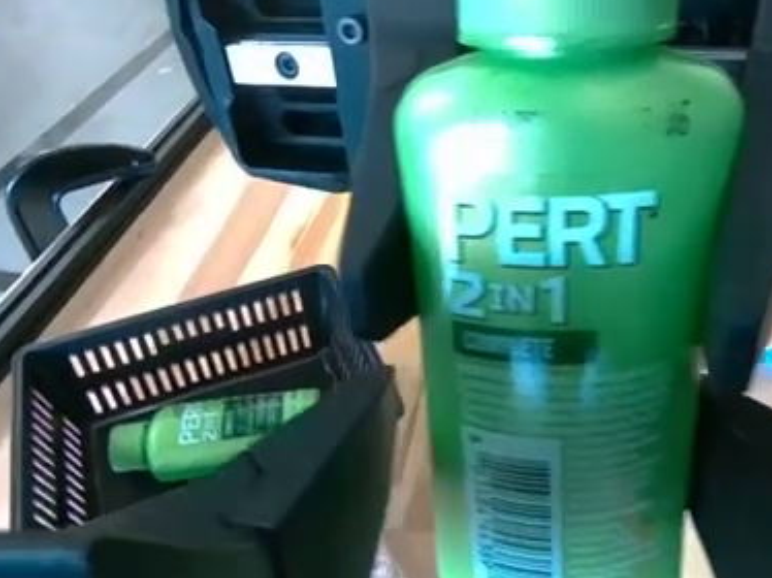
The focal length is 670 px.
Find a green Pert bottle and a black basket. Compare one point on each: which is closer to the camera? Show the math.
Green Pert bottle: at (566, 133), depth ≈ 7.2 cm
Black basket: at (259, 339), depth ≈ 36.4 cm
Comparison: 7.2 < 36.4
Closer: green Pert bottle
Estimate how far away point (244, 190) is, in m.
0.512
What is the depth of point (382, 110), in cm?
9.3
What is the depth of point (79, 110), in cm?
245.6
